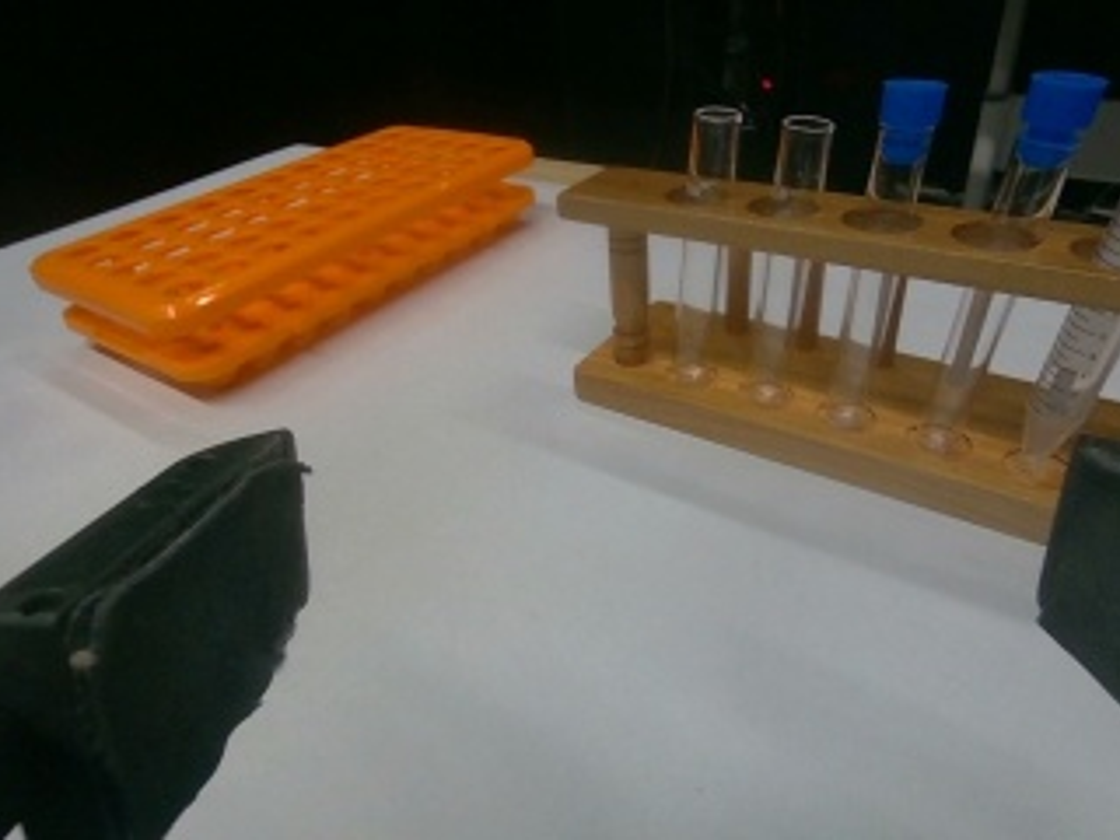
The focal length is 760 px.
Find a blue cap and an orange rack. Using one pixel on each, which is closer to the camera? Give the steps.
Blue cap: at (1062, 106), depth ≈ 17.9 cm
Orange rack: at (211, 285), depth ≈ 31.5 cm
Comparison: 17.9 < 31.5
Closer to the camera: blue cap
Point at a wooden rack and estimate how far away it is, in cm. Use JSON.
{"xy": [624, 201], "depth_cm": 24.8}
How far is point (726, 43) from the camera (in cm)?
189.4
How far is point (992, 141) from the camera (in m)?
1.514
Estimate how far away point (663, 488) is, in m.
0.262
